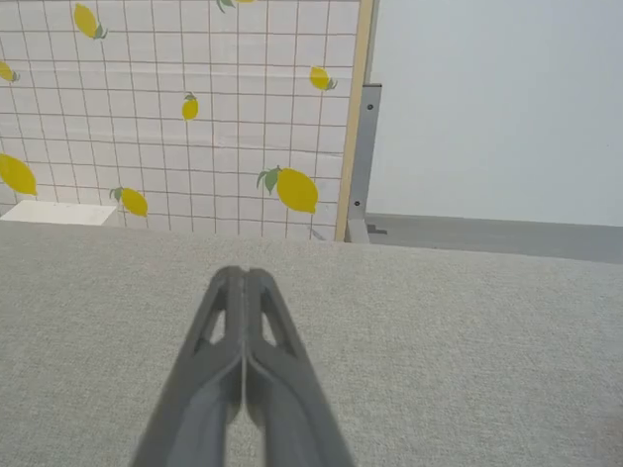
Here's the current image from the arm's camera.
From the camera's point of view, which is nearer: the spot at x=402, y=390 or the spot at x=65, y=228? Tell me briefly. The spot at x=402, y=390 is closest.
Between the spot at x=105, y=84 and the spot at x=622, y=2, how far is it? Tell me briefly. That's roughly 0.924 meters.
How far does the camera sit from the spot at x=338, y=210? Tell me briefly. That's 0.958 meters.
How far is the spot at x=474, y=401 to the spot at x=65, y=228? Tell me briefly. Looks like 0.378 meters.
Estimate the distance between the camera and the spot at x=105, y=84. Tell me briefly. The camera is 0.854 meters from the spot at x=105, y=84.
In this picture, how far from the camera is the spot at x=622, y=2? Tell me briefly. The spot at x=622, y=2 sits about 0.937 meters away.
